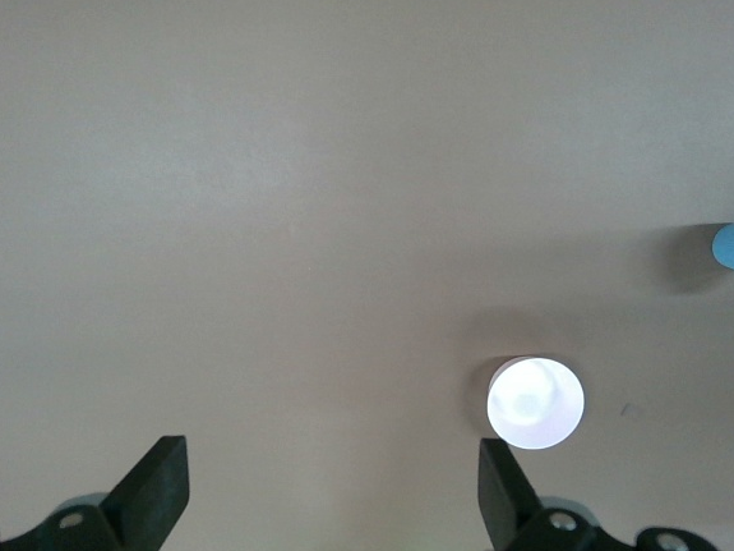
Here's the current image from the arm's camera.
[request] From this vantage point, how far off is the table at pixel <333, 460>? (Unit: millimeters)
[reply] 674 millimetres
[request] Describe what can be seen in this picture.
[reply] A plain greyish-beige surface fills most of the view, with a round white object near the right-hand gripper finger. Part of a blue object shows at the right edge. Two dark gripper fingers reach in from the bottom.
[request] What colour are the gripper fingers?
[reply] Black or very dark grey.
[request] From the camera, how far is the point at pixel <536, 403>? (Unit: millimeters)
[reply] 644 millimetres
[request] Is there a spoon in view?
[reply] No, there isn't.
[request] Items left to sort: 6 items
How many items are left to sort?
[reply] There are 6 items left to sort.
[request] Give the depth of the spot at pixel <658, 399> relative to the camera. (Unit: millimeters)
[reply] 649 millimetres
